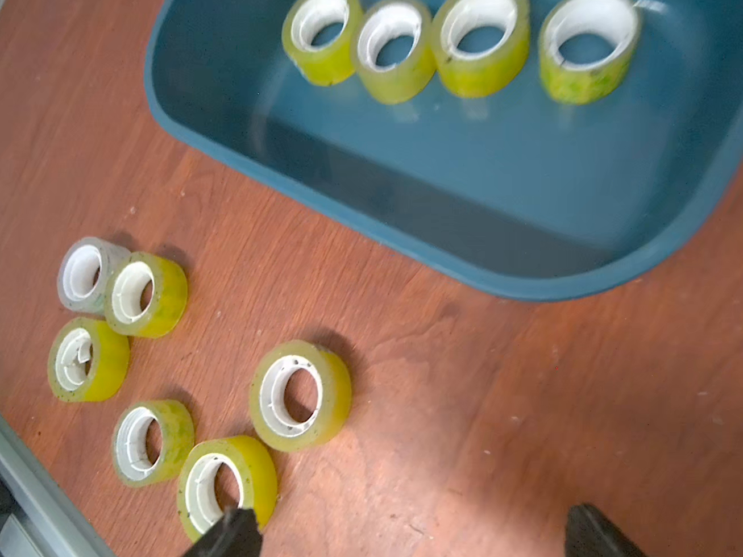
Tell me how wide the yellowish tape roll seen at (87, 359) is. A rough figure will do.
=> 0.05 m
